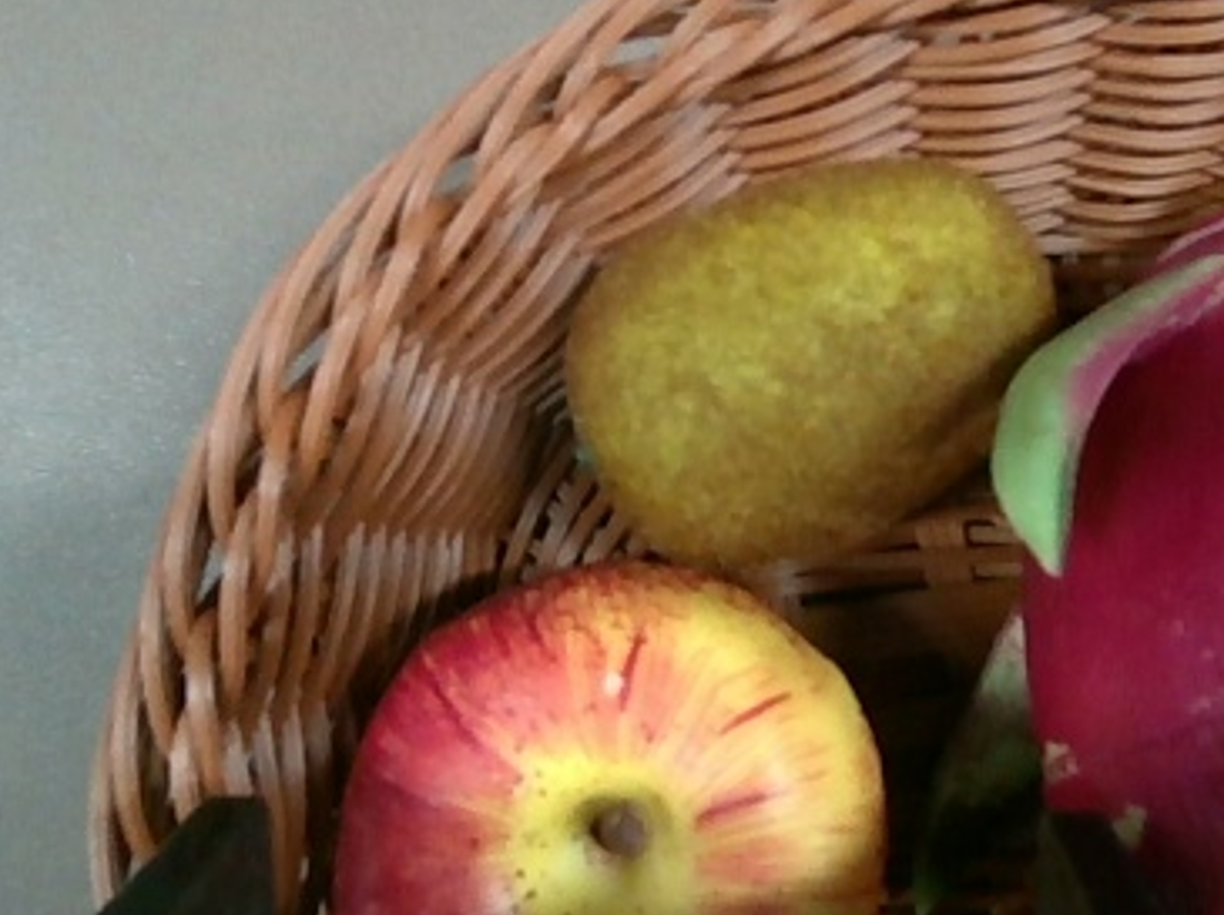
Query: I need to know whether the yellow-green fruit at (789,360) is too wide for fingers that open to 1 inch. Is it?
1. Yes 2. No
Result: 1
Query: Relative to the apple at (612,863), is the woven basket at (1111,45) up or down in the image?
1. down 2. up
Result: 2
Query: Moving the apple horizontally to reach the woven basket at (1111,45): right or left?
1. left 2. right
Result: 2
